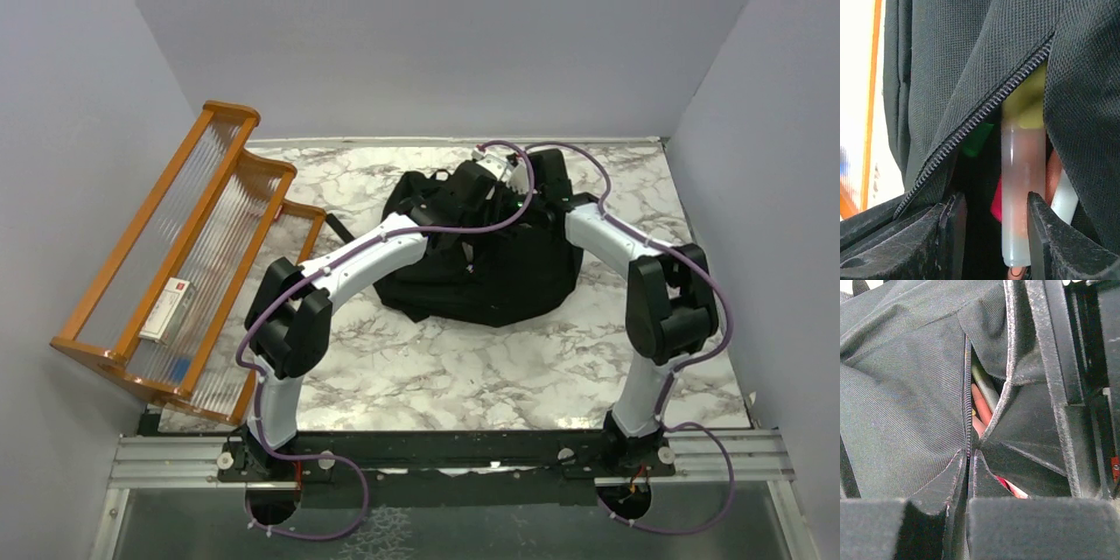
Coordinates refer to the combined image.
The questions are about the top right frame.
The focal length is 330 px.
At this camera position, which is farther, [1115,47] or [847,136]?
[847,136]

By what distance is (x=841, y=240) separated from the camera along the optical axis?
0.376ft

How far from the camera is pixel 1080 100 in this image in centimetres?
10.9

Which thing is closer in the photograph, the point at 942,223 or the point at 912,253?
the point at 912,253

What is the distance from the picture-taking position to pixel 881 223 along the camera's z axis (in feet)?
0.40

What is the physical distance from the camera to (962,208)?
0.14 m

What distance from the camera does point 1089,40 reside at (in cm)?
9.8

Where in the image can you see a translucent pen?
[1022,192]

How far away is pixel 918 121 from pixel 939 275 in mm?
148

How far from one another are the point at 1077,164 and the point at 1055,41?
0.136 ft

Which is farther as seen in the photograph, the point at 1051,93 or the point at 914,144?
the point at 914,144

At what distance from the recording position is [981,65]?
11.5 centimetres

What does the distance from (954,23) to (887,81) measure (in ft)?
0.34

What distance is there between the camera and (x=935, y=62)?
0.665 ft

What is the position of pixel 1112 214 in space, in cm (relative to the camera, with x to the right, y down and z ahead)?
(4.8, 2.7, 11.4)

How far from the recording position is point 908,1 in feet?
0.73

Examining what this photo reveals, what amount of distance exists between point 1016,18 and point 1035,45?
1.2 cm

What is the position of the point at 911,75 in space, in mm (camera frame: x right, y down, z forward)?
(-48, -45, 237)
